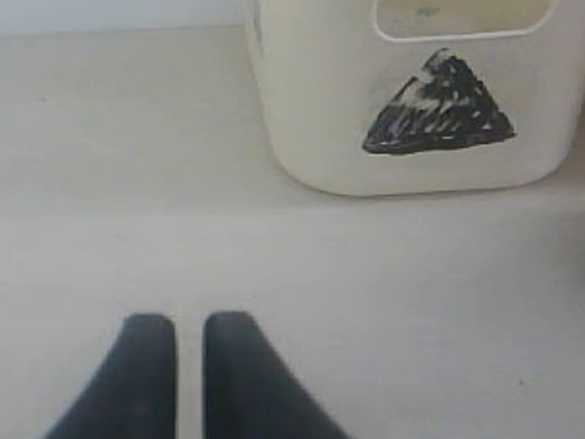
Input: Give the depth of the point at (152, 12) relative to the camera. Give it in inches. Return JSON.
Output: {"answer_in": 26.2}
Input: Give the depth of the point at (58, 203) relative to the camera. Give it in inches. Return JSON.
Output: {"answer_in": 19.0}
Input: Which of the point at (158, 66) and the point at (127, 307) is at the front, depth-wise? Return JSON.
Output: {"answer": "point at (127, 307)"}
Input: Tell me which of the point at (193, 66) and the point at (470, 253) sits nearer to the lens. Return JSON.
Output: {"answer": "point at (470, 253)"}
